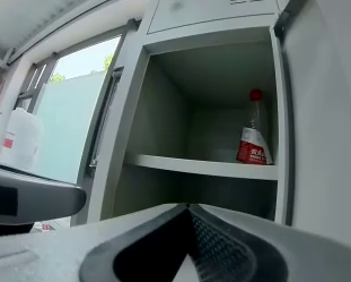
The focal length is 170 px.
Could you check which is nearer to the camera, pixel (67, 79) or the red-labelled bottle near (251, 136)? The red-labelled bottle near (251, 136)
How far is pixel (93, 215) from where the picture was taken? ~260 mm
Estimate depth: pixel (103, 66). ~1654 mm
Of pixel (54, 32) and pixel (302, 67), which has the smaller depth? Pixel (302, 67)
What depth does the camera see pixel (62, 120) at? ~1659 mm
